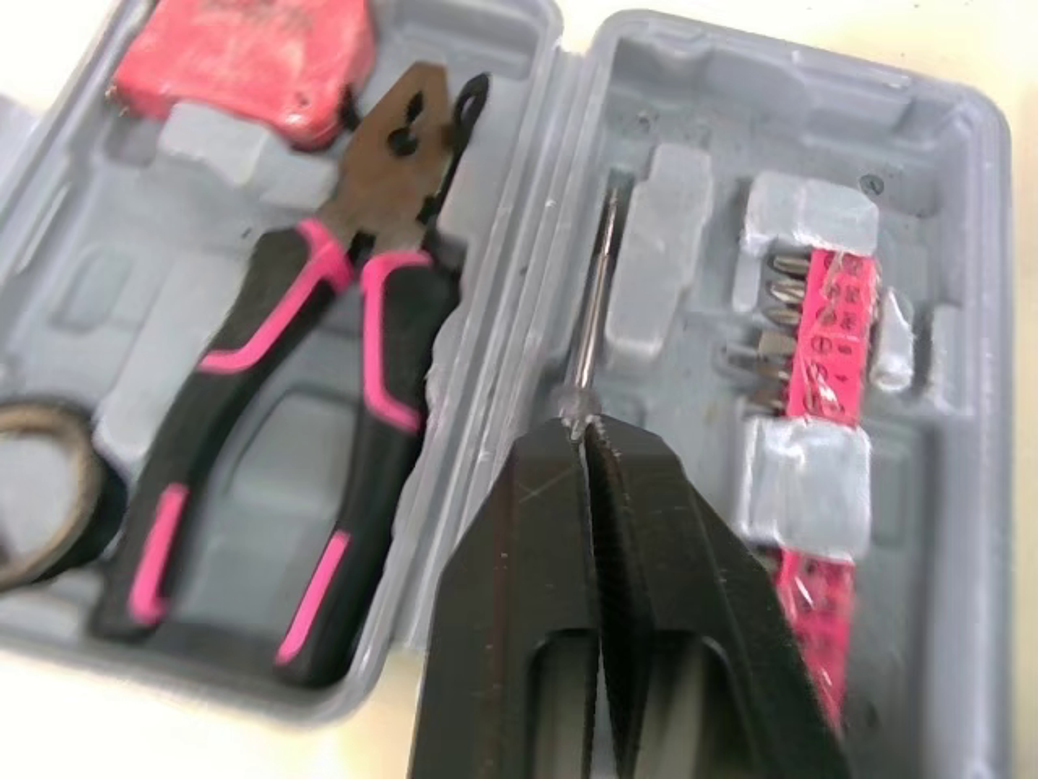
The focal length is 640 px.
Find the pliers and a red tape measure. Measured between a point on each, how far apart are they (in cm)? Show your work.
Pliers: at (394, 333), depth ≈ 15.0 cm
Red tape measure: at (244, 55), depth ≈ 16.9 cm
Offset in the image plane ≈ 8.9 cm
Depth offset = 16.9 - 15.0 = 1.9 cm
Total distance = √(offset in the image plane² + depth offset²) = √(8.9² + 1.9²) = 9.1 cm
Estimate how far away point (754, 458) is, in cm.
15.1
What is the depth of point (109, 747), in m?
0.134
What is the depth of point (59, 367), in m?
0.152
